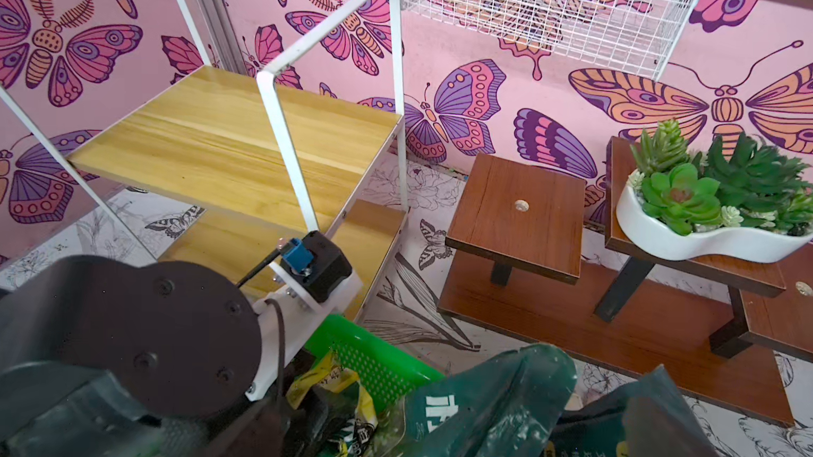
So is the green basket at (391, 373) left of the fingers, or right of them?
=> left
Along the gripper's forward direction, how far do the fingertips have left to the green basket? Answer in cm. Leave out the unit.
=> 21.7
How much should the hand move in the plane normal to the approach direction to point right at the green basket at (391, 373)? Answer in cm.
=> left by 7.2, then down by 23.2
